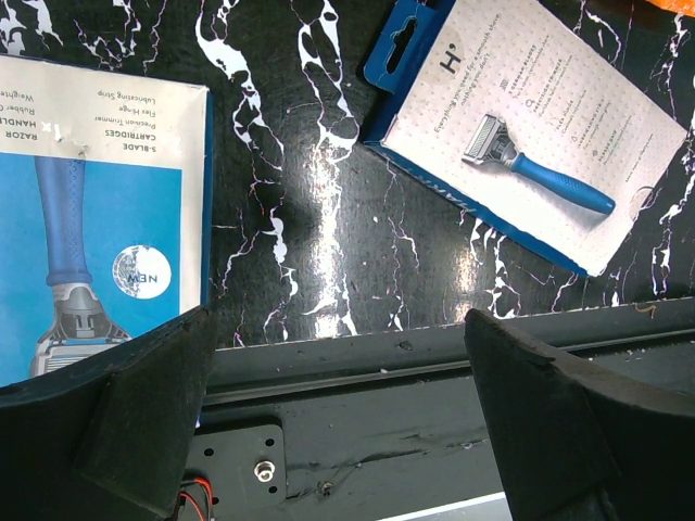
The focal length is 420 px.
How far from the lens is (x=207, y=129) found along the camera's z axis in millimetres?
207

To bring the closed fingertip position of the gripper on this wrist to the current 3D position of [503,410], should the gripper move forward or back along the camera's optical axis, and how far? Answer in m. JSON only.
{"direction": "back", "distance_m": 0.034}

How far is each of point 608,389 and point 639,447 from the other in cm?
1.7

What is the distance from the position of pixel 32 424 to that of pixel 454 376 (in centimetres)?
30.1

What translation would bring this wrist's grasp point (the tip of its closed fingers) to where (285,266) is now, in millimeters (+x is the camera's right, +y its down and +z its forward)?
(-39, -18, 120)

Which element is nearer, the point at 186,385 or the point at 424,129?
the point at 186,385

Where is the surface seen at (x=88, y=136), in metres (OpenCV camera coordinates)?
(-0.120, -0.059, 0.193)

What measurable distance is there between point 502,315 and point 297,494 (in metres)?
0.204

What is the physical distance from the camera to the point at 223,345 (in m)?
0.272

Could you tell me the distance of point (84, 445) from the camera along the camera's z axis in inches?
2.87

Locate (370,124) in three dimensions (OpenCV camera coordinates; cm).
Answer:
(1.3, -8.6, 26.0)

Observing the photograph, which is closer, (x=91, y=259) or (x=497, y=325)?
(x=497, y=325)

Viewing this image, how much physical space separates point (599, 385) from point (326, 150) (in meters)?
0.209

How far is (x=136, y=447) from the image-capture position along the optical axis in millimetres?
91

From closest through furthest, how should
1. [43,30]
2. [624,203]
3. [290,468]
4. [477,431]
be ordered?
1. [43,30]
2. [624,203]
3. [290,468]
4. [477,431]

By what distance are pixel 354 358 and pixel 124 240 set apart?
0.172m

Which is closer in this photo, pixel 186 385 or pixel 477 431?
pixel 186 385

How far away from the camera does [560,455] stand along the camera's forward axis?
0.280 feet

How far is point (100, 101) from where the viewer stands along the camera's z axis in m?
0.190

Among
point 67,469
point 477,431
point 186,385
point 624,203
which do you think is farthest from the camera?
point 477,431

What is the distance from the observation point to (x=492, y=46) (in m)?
0.231

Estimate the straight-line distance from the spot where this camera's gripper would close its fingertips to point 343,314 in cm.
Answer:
14.0

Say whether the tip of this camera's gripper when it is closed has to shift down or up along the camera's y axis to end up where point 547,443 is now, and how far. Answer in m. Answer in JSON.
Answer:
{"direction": "down", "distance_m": 0.019}

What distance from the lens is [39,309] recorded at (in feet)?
0.690

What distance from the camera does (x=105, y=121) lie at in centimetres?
19.3

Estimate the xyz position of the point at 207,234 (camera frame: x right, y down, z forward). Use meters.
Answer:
(-0.075, -0.016, 0.225)

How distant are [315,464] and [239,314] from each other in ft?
0.426
